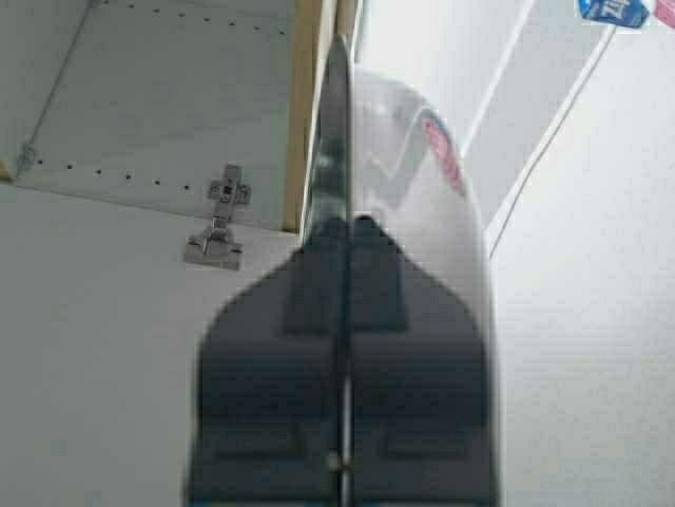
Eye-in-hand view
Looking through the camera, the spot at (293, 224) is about 72.2 cm away.
